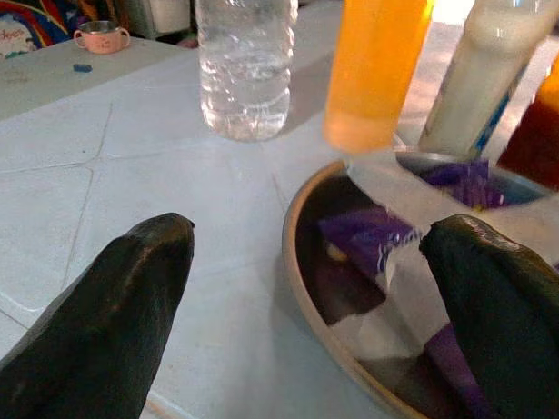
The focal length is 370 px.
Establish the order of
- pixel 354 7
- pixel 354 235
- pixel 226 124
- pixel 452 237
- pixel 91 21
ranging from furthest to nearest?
pixel 91 21 → pixel 226 124 → pixel 354 7 → pixel 354 235 → pixel 452 237

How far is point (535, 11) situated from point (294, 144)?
0.501ft

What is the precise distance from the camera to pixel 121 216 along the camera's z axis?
0.195 meters

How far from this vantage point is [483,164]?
200mm

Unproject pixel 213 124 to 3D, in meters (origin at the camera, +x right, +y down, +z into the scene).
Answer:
(-0.049, -0.061, 0.262)

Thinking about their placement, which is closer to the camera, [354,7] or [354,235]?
[354,235]

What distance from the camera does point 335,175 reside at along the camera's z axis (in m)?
0.189

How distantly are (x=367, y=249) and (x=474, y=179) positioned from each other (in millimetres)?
77

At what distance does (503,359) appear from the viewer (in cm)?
7.0

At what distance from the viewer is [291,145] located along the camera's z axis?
0.260 meters

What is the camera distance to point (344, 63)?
23.1cm

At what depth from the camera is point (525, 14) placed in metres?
0.180

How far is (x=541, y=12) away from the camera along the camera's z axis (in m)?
0.177

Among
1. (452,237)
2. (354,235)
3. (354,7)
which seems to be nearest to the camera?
(452,237)

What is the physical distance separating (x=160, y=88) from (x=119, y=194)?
14.3 centimetres

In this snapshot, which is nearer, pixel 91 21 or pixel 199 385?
pixel 199 385

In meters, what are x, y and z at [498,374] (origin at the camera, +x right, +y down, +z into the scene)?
(0.043, 0.032, 0.071)

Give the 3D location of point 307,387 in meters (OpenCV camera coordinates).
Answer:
(0.010, 0.068, 0.138)

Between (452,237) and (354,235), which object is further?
(354,235)

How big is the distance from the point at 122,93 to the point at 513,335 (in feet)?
1.032

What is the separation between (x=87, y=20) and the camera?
1021mm

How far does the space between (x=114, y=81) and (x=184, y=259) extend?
28.3cm

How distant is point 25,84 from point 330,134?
0.902 metres
